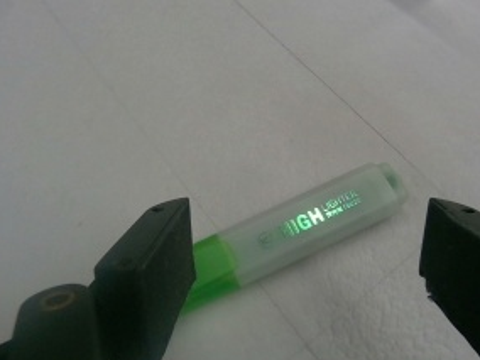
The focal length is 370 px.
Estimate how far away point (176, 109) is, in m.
0.191
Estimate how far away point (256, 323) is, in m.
0.149
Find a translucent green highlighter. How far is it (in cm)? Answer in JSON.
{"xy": [355, 200], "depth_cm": 15.4}
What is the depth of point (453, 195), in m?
0.171
